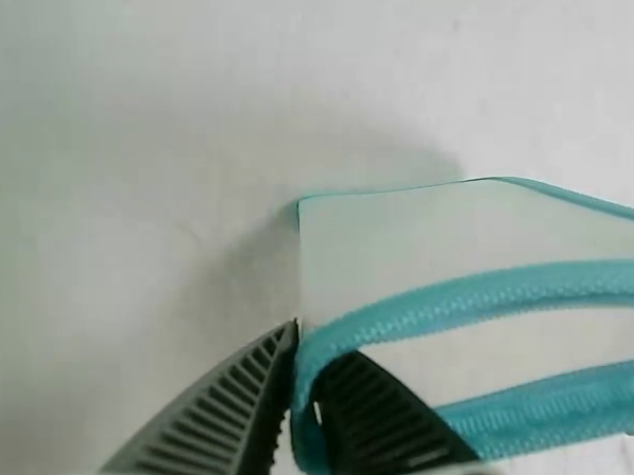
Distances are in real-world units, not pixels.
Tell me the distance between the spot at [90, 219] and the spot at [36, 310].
6.1cm

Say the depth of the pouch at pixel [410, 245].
25.2cm

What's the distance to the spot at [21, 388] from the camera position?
27.8cm

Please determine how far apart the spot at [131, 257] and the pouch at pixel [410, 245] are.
16.2cm

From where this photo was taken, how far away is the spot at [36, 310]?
28.1cm

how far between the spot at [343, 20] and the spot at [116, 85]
14.4cm

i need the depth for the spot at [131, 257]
28.5cm

